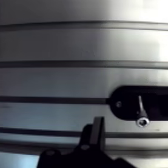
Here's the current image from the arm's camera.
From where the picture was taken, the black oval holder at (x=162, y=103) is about 11.1 in away.
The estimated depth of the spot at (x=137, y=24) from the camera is 11.0 in.
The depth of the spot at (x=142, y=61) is 11.4 in.
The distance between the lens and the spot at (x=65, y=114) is 12.5 in.
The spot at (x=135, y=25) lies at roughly 11.0 in from the camera.
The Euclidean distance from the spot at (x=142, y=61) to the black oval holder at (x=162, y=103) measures 2.4 in.
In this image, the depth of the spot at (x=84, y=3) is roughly 10.9 in.
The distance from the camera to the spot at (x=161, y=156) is 12.2 in.
